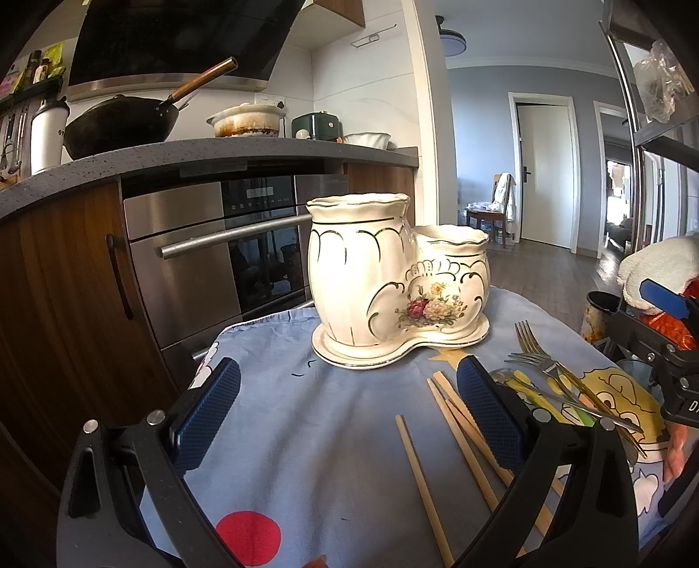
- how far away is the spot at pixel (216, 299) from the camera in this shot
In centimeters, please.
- Maybe 51 centimeters.
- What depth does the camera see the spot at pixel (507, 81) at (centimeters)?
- It's roughly 227 centimeters from the lens.
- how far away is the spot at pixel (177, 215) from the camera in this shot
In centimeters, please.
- It's roughly 41 centimeters from the lens.
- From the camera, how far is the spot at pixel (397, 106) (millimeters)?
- It's 964 millimeters away.
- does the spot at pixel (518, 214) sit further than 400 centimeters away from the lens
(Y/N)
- N
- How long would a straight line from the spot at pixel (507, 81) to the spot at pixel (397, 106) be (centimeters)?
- That's roughly 301 centimeters.
